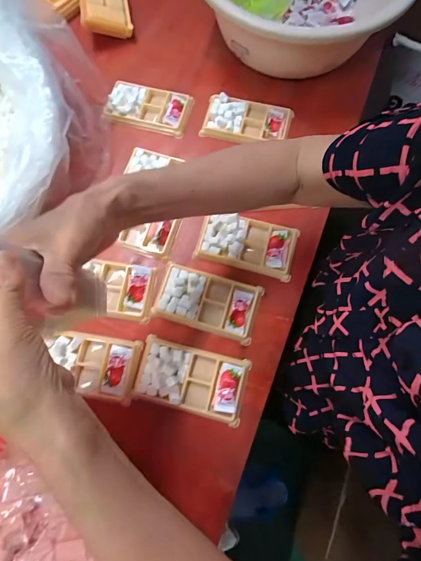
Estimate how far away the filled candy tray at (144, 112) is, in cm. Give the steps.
Endpoints: (108, 97), (188, 117)
Actual size ~ 13.5 cm
Size in pixels = sqrt((188 - 108)**2 + (117 - 97)**2) = 82 px
Focal length ~ 310 px
Distance from the camera = focal length * actual size / size in pixels = 310 * 13.5 / 82 = 51.0 cm
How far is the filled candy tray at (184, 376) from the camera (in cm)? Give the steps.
Endpoints: (139, 367), (242, 394)
Actual size ~ 13.5 cm
Size in pixels = sqrt((242 - 139)**2 + (394 - 367)**2) = 106 px
Distance from the camera = focal length * actual size / size in pixels = 310 * 13.5 / 106 = 39.5 cm
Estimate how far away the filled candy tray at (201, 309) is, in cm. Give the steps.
Endpoints: (159, 291), (253, 316)
Actual size ~ 13.2 cm
Size in pixels = sqrt((253 - 159)**2 + (316 - 291)**2) = 97 px
Distance from the camera = focal length * actual size / size in pixels = 310 * 13.2 / 97 = 42.2 cm
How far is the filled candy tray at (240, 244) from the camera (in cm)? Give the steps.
Endpoints: (201, 229), (293, 255)
Actual size ~ 13.5 cm
Size in pixels = sqrt((293 - 201)**2 + (255 - 229)**2) = 96 px
Distance from the camera = focal length * actual size / size in pixels = 310 * 13.5 / 96 = 43.6 cm
